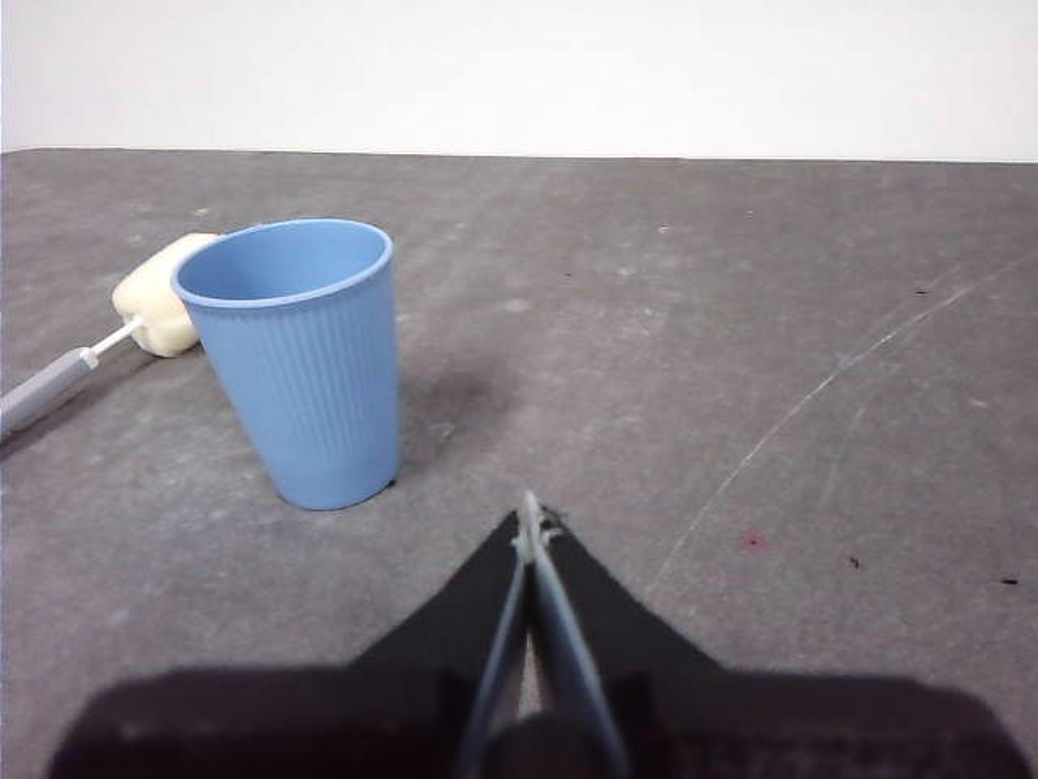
What's the minimum gripper opening that fits around the cup at (302, 362)? (in cm)
The cup at (302, 362) is roughly 6.9 cm across.
I'm curious how long the cup at (302, 362) is. (in cm)
At its longest, the cup at (302, 362) measures roughly 12.2 cm.
